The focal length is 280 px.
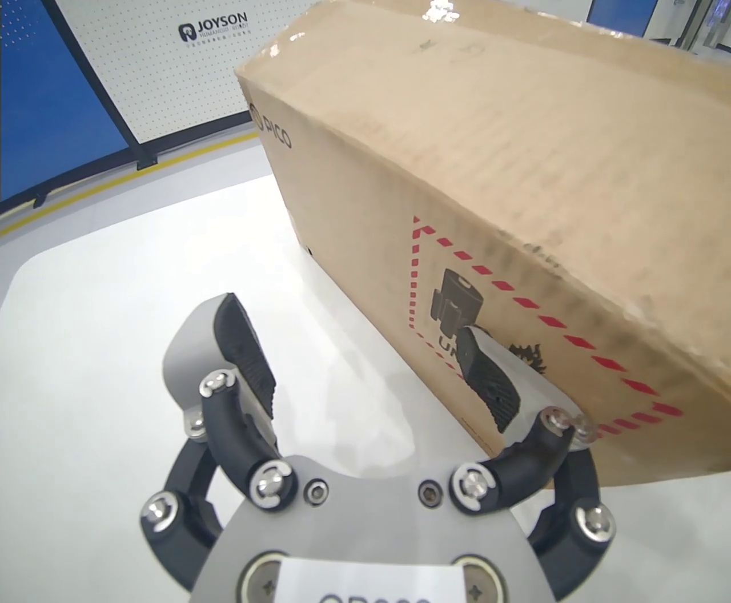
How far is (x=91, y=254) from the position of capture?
1.091ft

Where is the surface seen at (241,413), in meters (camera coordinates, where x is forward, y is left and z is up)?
(0.076, 0.037, -0.031)

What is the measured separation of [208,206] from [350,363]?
0.314 metres

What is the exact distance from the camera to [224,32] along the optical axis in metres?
1.541

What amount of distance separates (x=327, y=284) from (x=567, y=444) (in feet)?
0.781

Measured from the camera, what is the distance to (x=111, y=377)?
0.237 meters

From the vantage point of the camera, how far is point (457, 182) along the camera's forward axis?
0.088m

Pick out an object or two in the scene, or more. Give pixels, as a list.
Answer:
- printed side wall [514,274]

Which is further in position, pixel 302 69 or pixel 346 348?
pixel 346 348

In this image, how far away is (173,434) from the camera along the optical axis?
207 millimetres

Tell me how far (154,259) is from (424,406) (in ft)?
1.150

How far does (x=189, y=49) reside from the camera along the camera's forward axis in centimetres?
151.3

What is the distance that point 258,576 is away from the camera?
0.165ft

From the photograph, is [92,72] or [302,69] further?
[92,72]

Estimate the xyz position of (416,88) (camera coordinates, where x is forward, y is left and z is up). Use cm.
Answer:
(10.8, -1.8, 8.8)

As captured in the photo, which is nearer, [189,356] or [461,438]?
[189,356]

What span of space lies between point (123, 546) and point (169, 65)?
2.336 metres

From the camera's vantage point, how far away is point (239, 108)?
1.866m
